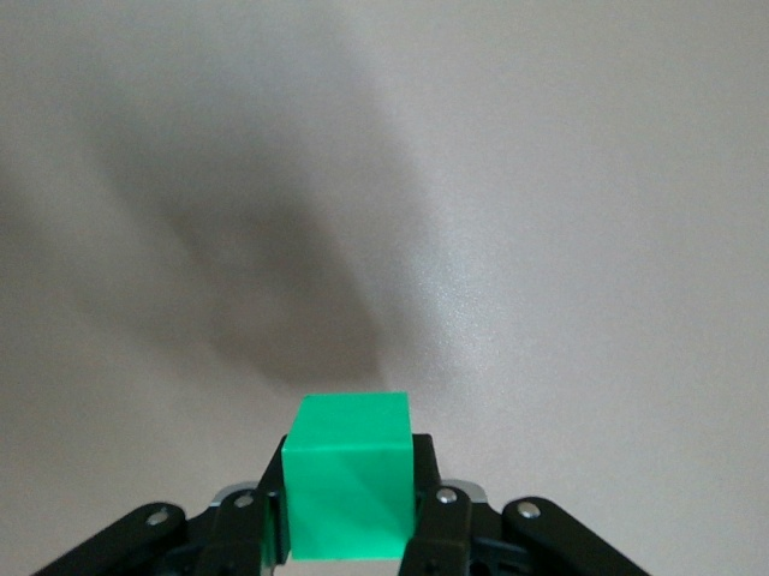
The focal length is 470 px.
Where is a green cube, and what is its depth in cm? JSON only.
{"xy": [349, 449], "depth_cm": 11.8}
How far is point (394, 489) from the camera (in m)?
0.119
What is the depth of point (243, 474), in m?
0.211
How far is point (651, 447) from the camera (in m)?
0.217
